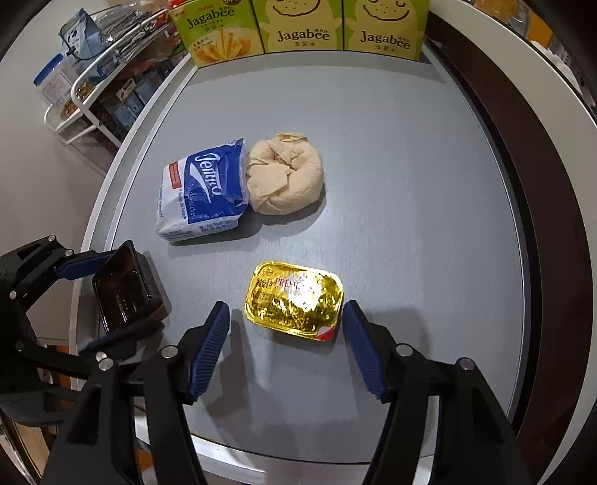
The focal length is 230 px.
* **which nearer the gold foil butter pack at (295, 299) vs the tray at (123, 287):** gold foil butter pack
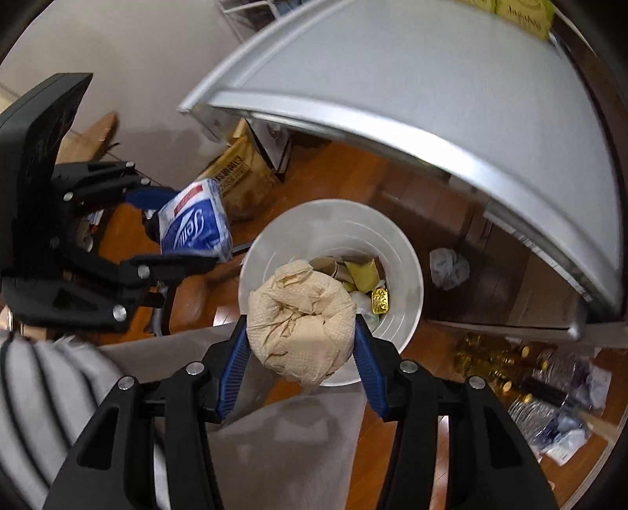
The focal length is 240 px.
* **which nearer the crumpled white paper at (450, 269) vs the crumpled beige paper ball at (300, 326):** crumpled beige paper ball
